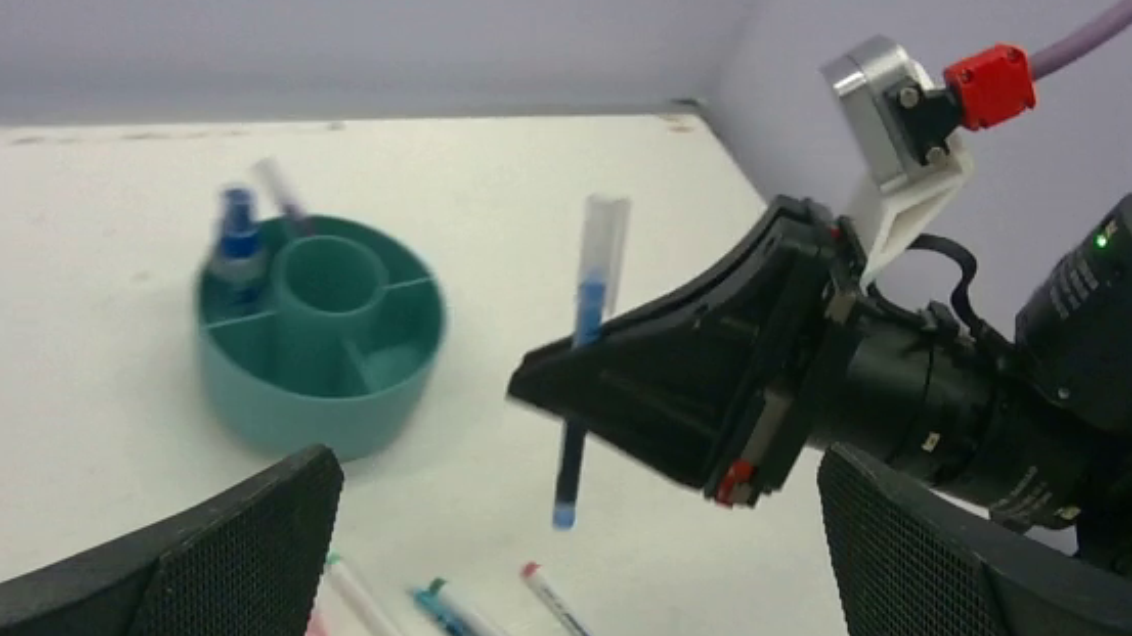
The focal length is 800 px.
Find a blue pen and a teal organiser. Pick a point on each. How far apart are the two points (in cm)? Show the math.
Blue pen: at (426, 602), depth ≈ 49.4 cm
Teal organiser: at (322, 362), depth ≈ 48.7 cm
Difference across the image ≈ 16.1 cm
Depth difference = 49.4 − 48.7 = 0.7 cm
Straight-line distance = √(difference across the image² + depth difference²) = √(16.1² + 0.7²) = 16.1 cm
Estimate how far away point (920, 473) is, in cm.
27.7
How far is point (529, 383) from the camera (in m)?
0.300
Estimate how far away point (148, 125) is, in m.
0.646
